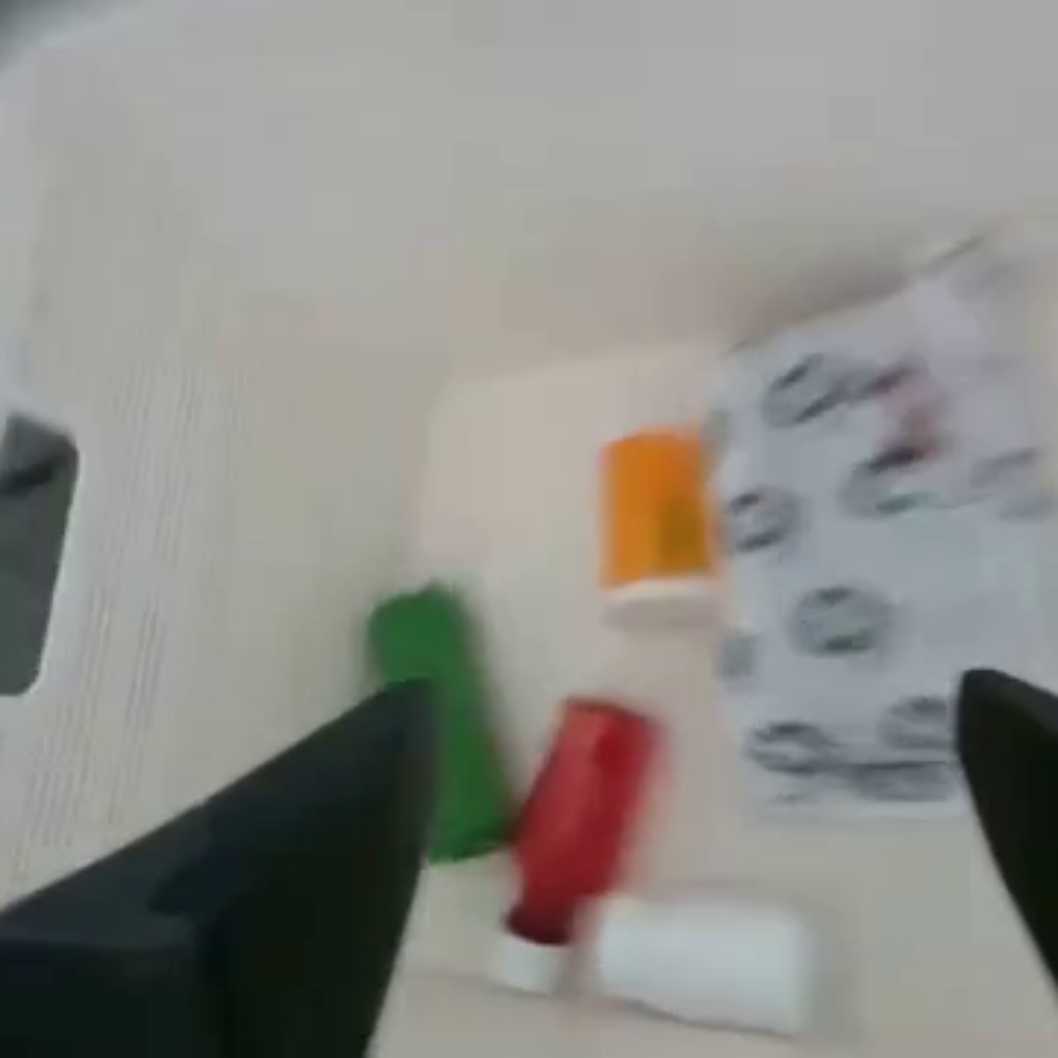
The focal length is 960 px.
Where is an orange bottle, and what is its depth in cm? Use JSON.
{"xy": [653, 521], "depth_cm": 33.5}
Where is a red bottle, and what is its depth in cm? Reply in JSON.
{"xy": [580, 815], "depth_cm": 33.0}
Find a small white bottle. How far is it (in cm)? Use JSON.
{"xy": [703, 962], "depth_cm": 31.2}
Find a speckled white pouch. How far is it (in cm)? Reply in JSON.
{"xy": [874, 530], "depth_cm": 29.5}
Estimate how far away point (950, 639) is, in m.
0.282
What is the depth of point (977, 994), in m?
0.282
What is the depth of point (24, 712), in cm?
24.5
